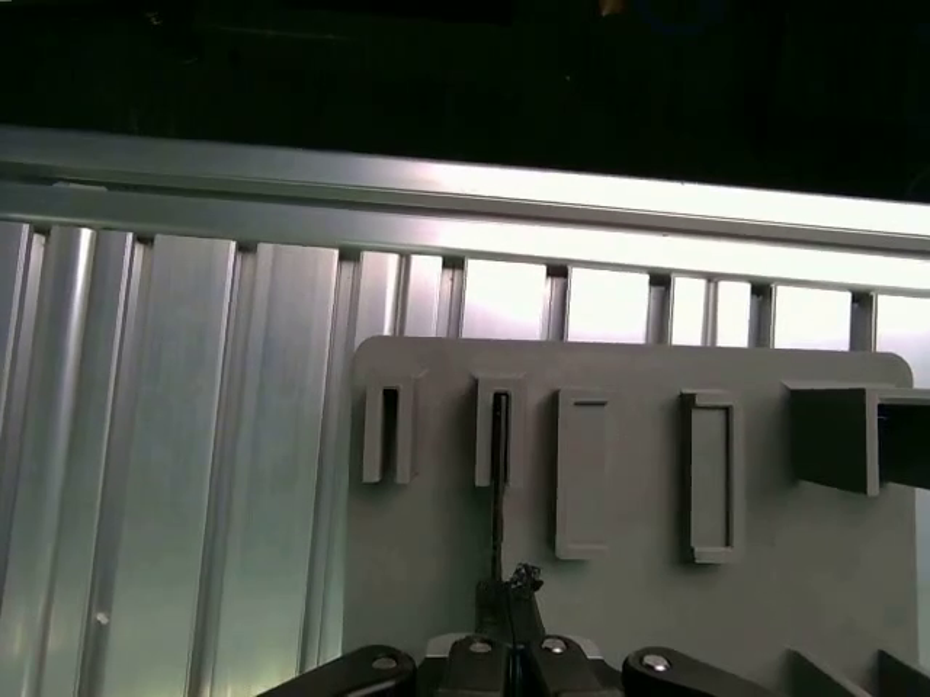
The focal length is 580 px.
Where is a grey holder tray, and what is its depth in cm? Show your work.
Position in the image: (673, 523)
Edges: (349, 504), (913, 524)
Size in the image = sqrt((913 - 349)^2 + (524 - 504)^2) = 564 px
Actual size: about 20.7 cm
Distance = focal length * actual size / size in the image = 580 * 20.7 / 564 = 21.3 cm
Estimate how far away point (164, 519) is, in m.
0.210
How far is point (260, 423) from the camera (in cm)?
21.2
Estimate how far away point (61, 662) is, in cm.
20.7
